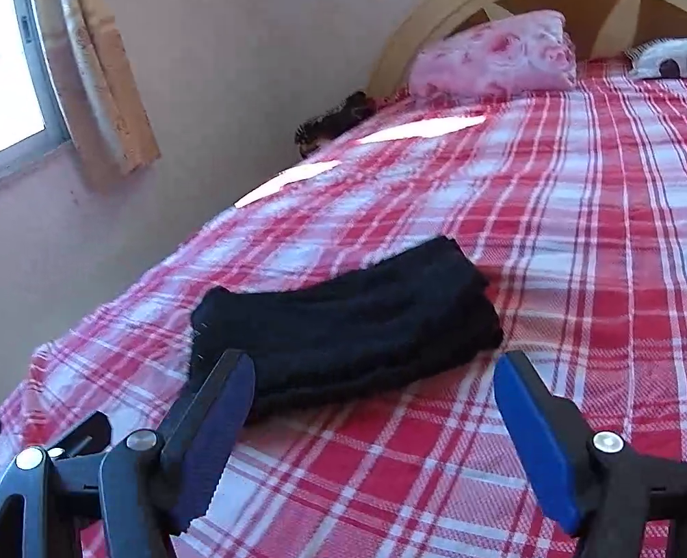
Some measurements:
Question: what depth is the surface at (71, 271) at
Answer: Roughly 51.6 in from the viewpoint.

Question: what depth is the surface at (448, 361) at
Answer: Roughly 11.3 in from the viewpoint.

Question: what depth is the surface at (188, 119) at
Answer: Roughly 63.6 in from the viewpoint.

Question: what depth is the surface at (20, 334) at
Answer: Roughly 45.6 in from the viewpoint.

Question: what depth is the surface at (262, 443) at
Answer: Roughly 10.7 in from the viewpoint.

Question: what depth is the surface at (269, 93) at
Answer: Roughly 75.7 in from the viewpoint.

